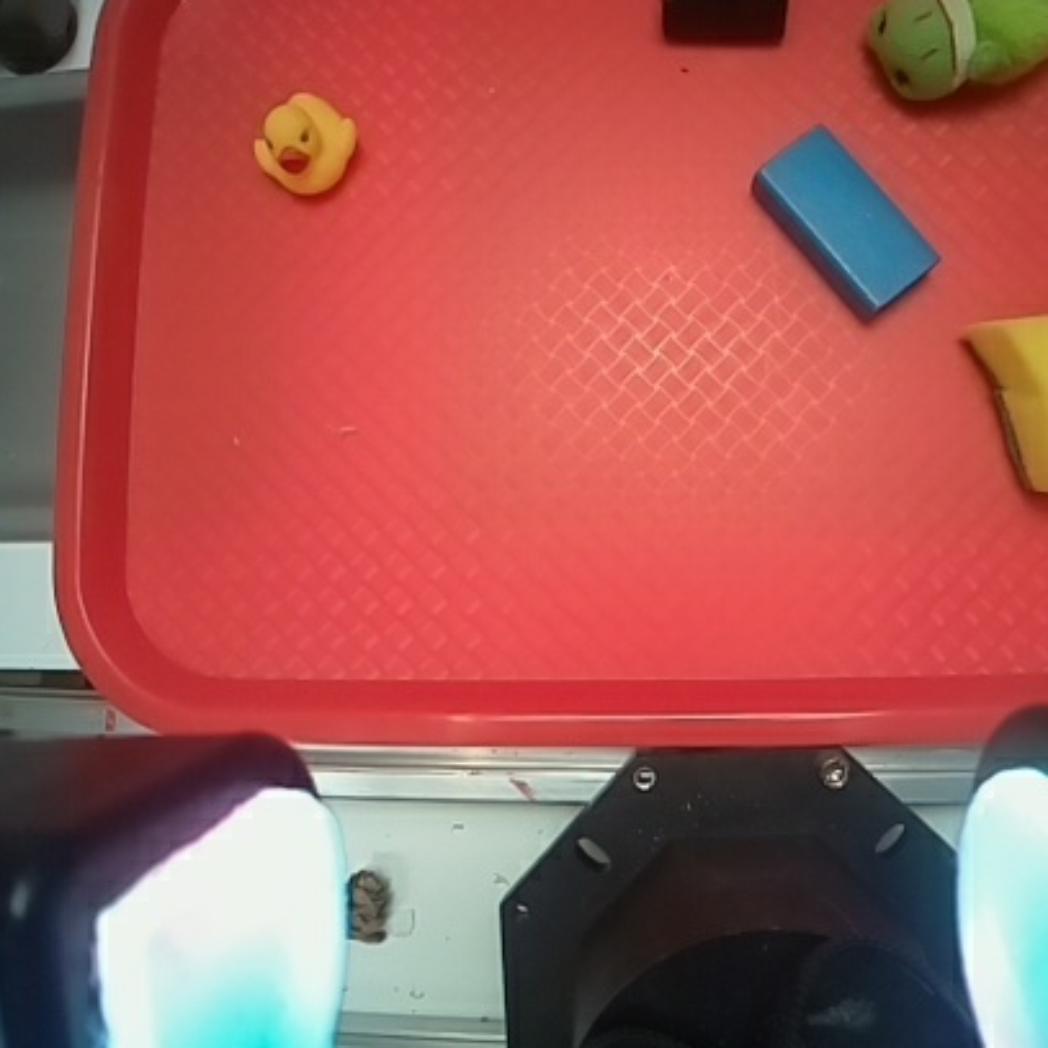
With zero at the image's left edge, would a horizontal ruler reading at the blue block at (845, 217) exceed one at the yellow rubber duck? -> yes
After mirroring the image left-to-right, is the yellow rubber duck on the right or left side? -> right
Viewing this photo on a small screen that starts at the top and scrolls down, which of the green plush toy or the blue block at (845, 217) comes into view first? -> the green plush toy
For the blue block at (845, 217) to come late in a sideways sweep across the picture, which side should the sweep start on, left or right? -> left
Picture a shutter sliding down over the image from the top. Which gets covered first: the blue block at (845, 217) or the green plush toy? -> the green plush toy
